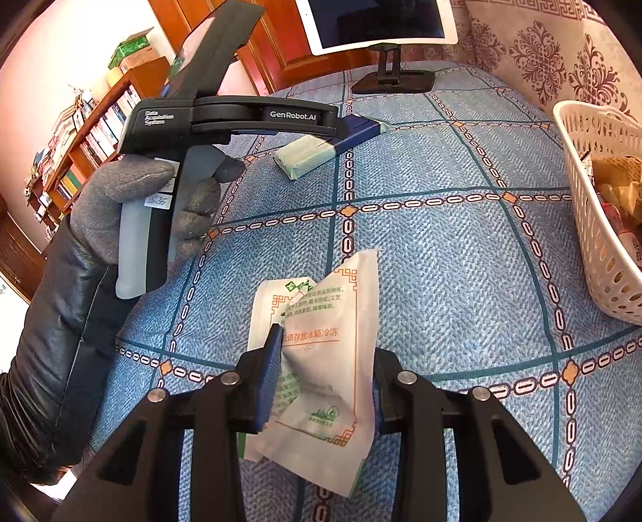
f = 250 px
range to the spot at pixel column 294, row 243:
178 millimetres
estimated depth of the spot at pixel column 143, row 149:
95 millimetres
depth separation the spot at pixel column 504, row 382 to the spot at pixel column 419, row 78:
237 millimetres
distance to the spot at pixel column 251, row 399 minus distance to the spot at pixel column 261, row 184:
-173 millimetres
